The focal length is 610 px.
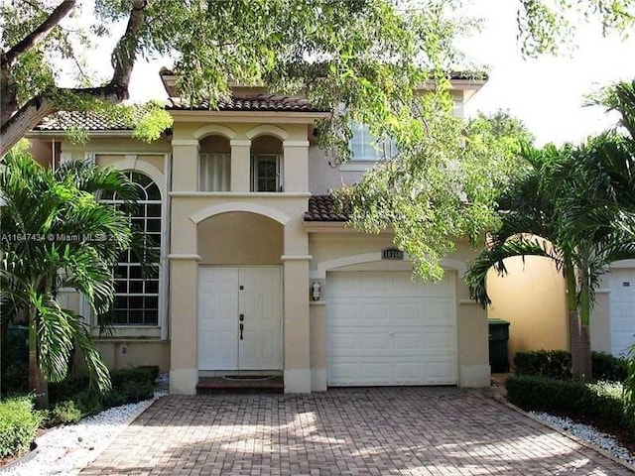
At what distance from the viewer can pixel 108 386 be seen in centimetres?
966

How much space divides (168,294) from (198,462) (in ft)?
22.3

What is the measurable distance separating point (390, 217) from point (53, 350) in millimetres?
5491

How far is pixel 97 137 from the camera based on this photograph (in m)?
13.8

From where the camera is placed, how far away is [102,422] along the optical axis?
9.56 m

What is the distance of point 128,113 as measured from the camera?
8.68 m

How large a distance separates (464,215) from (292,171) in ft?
13.1

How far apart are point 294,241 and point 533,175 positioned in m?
4.74

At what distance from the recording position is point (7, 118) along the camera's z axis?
7.18 metres

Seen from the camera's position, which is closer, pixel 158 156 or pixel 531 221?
pixel 531 221

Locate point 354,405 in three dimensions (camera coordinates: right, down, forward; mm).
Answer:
(670, 3008, 11000)

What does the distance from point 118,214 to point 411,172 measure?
4.92 m

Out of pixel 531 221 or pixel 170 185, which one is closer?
pixel 531 221

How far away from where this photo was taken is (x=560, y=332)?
14016 millimetres

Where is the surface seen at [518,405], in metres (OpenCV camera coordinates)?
(3.49, 2.90, 10.62)

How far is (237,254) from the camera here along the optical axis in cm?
1388

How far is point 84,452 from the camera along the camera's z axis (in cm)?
785

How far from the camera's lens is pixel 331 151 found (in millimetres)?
10859

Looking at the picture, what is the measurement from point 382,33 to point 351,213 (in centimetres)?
433

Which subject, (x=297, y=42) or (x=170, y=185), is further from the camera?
(x=170, y=185)

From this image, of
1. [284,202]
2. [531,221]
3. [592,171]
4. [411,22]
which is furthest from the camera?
[284,202]

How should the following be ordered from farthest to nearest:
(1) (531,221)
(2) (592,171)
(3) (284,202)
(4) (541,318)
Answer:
(4) (541,318)
(3) (284,202)
(1) (531,221)
(2) (592,171)

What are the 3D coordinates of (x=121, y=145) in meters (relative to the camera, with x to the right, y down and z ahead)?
(-4.50, -2.13, 14.05)
